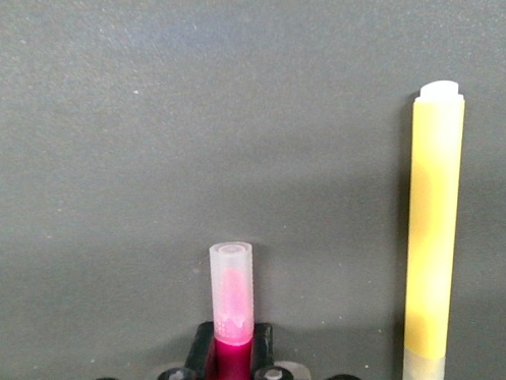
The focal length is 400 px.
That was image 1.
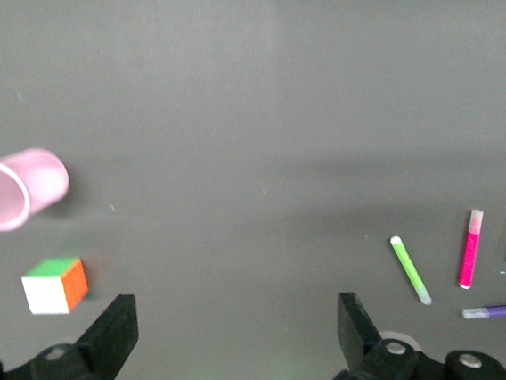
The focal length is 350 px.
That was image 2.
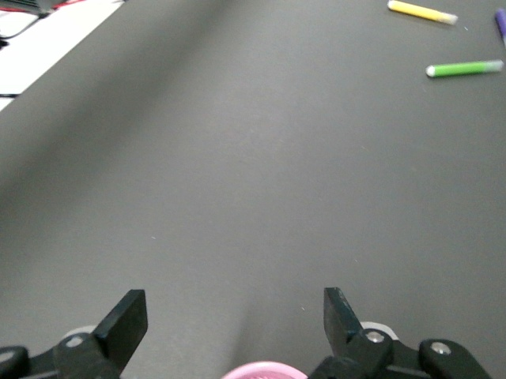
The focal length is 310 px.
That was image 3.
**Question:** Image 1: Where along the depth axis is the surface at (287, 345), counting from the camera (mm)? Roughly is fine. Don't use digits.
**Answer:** one hundred fifty-five millimetres

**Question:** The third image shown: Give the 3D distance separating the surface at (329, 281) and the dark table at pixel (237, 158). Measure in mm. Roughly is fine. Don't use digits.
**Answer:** one hundred ninety-one millimetres

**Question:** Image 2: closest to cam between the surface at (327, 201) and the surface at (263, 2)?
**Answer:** the surface at (263, 2)

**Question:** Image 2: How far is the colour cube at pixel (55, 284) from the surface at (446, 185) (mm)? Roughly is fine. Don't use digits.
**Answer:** six hundred four millimetres

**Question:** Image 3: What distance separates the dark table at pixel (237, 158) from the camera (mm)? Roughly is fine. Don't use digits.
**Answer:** four hundred seven millimetres

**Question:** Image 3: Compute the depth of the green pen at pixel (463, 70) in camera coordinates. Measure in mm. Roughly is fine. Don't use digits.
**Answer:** five hundred nine millimetres

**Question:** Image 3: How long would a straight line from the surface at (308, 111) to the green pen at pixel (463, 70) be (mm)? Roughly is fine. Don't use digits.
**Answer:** two hundred eighty-five millimetres

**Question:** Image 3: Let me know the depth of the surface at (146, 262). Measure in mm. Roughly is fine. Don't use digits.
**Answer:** three hundred twenty-seven millimetres

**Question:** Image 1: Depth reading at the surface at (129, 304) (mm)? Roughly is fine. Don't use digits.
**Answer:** one hundred fifty-four millimetres

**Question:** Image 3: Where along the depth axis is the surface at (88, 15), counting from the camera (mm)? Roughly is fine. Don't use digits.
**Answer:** five hundred ninety-nine millimetres

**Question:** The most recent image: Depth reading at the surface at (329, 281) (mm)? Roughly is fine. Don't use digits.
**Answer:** three hundred twenty-one millimetres

